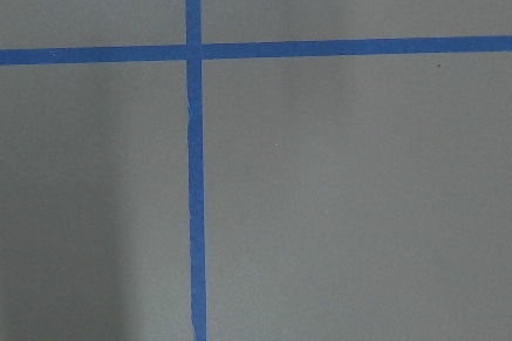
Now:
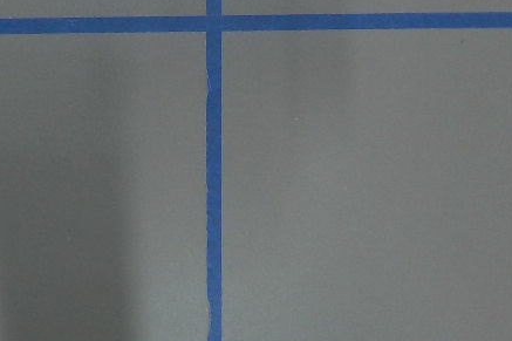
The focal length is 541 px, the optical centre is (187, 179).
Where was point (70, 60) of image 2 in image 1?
[57, 88]
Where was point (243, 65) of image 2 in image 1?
[221, 89]
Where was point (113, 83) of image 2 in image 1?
[98, 110]
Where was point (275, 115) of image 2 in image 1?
[254, 136]
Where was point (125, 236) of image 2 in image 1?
[115, 253]
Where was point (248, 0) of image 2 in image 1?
[225, 27]
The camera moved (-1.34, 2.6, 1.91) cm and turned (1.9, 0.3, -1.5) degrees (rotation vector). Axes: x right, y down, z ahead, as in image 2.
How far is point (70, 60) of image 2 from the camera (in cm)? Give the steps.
Same point in image 1: (57, 88)
Lens distortion: small
With the camera's turn undone = (57, 88) rotated by (-1.9, -0.3, 1.5) degrees = (57, 103)
Shift in y = 103 - 60 = 43 px
Pixels from centre = 103 - 179 = -76 px
Depth = (focal length × move down - pixels from centre × move ahead) / shift = (541 × 2.6 - (-76) × 1.91) / 43 = (1406.6 - (-145.16)) / 43 = 1551.76 / 43 = 36.1 cm
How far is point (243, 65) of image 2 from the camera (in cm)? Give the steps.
Same point in image 1: (221, 89)
Lens distortion: small
With the camera's turn undone = (221, 89) rotated by (-1.9, -0.3, 1.5) degrees = (220, 108)
Shift in y = 108 - 65 = 43 px
Pixels from centre = 108 - 179 = -71 px
Depth = (focal length × move down - pixels from centre × move ahead) / shift = (541 × 2.6 - (-71) × 1.91) / 43 = (1406.6 - (-135.61)) / 43 = 1542.21 / 43 = 35.9 cm
